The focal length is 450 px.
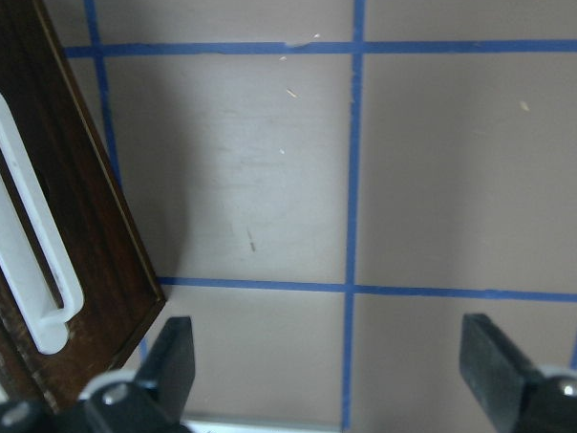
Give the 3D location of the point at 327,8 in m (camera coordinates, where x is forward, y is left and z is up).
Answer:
(0.376, -0.033, 0.176)

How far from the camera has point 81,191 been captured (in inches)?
15.43

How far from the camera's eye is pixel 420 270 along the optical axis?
453 mm

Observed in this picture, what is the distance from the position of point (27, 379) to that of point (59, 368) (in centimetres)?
2.8

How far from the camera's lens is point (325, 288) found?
0.47 m

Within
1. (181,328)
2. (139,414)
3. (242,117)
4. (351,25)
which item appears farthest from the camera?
(242,117)

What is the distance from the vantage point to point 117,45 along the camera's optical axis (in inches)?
15.94

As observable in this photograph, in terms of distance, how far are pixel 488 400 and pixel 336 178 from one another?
0.32 m

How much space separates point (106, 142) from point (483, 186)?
0.36m

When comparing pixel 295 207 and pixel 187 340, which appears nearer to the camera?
pixel 187 340

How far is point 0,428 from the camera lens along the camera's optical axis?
0.09 m

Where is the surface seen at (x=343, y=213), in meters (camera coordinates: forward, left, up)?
(0.441, -0.054, 0.003)

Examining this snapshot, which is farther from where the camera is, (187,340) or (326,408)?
(326,408)

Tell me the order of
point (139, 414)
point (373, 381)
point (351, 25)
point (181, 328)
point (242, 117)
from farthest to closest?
point (373, 381) > point (242, 117) > point (351, 25) > point (181, 328) > point (139, 414)

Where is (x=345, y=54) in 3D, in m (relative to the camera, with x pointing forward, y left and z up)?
(0.388, -0.049, 0.141)

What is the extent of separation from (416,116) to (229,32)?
0.18m

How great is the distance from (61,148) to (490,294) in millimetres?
427

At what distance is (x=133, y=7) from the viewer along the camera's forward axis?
1.289 feet

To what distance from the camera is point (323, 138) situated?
1.365ft

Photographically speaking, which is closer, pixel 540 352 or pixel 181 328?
pixel 181 328

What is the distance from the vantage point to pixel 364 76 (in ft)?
1.29

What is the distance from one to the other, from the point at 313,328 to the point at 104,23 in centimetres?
36.4

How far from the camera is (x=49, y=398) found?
306 mm
